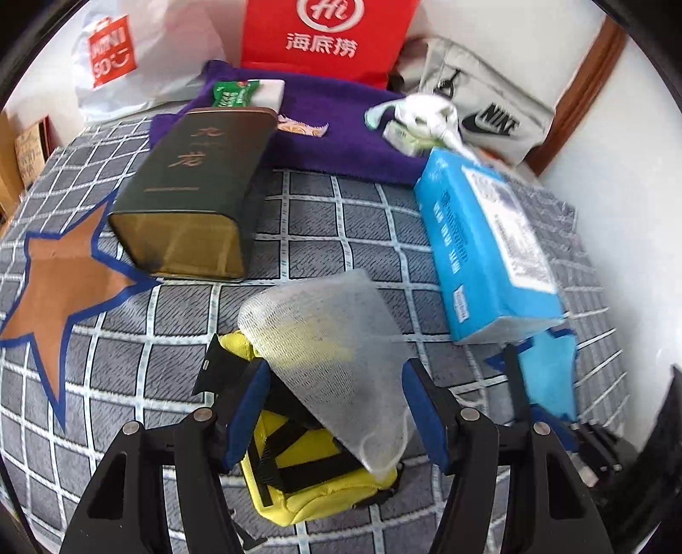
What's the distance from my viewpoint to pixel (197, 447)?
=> 0.057 m
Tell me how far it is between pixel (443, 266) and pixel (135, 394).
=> 0.221 m
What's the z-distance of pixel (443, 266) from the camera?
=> 0.185 m
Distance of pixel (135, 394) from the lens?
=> 0.106 m
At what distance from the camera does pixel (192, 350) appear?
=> 0.128 m
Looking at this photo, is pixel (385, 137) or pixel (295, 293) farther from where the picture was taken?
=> Pixel (385, 137)
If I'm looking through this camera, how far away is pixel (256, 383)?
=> 0.094 m
